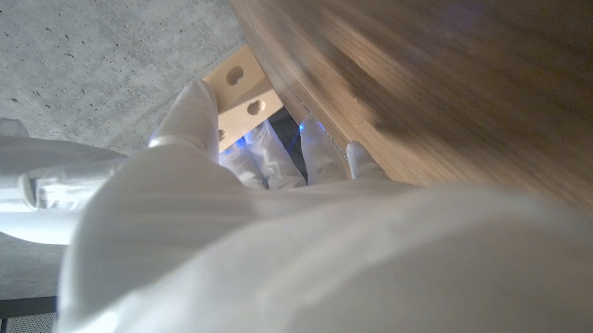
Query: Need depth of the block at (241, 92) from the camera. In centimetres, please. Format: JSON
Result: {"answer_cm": 13.9}
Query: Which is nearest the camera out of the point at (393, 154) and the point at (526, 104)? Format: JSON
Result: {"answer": "point at (526, 104)"}
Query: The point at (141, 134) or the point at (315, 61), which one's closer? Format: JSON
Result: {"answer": "point at (315, 61)"}
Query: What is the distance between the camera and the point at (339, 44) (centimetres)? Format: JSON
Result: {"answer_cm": 18.1}
